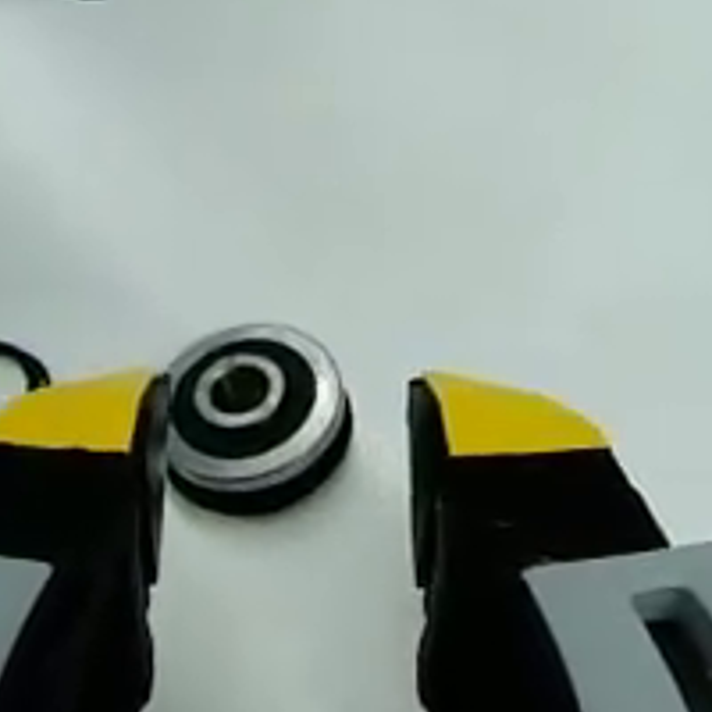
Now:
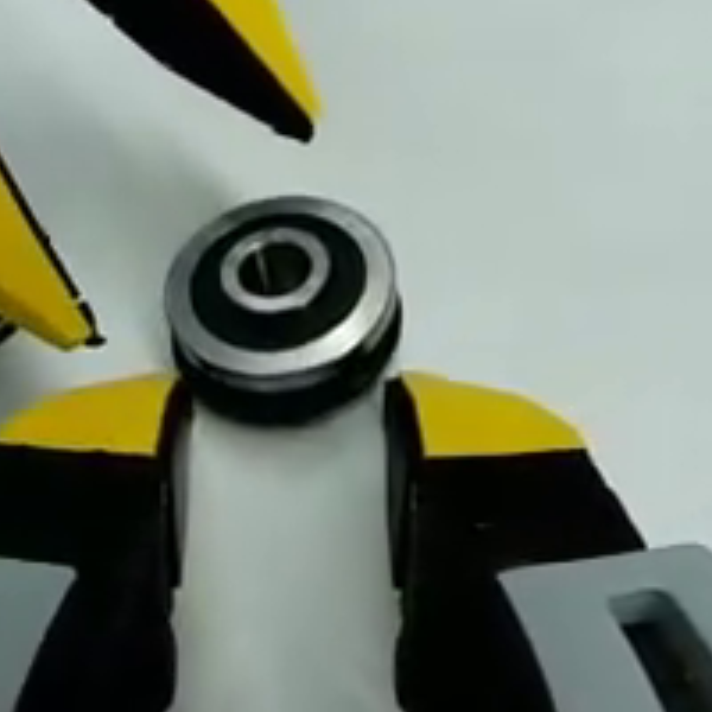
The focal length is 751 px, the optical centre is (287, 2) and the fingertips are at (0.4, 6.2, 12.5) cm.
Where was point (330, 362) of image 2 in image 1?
[290, 463]
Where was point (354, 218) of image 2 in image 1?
[305, 340]
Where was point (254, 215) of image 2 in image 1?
[221, 343]
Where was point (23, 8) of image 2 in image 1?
out of view
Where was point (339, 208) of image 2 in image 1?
[293, 331]
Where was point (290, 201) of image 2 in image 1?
[250, 328]
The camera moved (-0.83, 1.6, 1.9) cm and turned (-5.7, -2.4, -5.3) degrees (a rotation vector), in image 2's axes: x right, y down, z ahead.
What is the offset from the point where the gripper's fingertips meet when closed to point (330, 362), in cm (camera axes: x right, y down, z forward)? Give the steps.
Same point in image 1: (290, 463)
Lens distortion: too large to triangulate
Depth by eye ≈ 11.2 cm
Right of the camera ≈ 0.7 cm
Down from the camera ≈ 5.8 cm
From the fingertips = (right, down, depth) − fingertips = (0.7, 5.8, 11.2) − (0.4, 6.2, 12.5) = (0.3, -0.4, -1.3) cm
If I closed now, would that point be between the fingertips? yes
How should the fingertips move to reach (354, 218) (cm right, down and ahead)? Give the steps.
Same point in image 1: (305, 340)
Lens distortion: noticeable, but triangulation still works here
With the camera's turn undone = (305, 340) rotated by (5.7, 2.4, 5.3) degrees = (308, 256)
Shift in x = 308 − 354 = -46 px
Pixels from centre = 308 − 287 = 21 px
Depth = (focal length × move right − pixels from centre × move ahead) ÷ shift = (751 × (-0.83) − 21 × 1.9) ÷ (-46) = (-623.33 − 39.9) ÷ (-46) = -663.23 ÷ (-46) = 14.4 cm
Right of the camera ≈ 1.3 cm
Down from the camera ≈ 4.3 cm
From the fingertips = (right, down, depth) − fingertips = (1.3, 4.3, 14.4) − (0.4, 6.2, 12.5) = (0.9, -1.9, 1.9) cm
If I closed now, would that point be between the fingertips? no
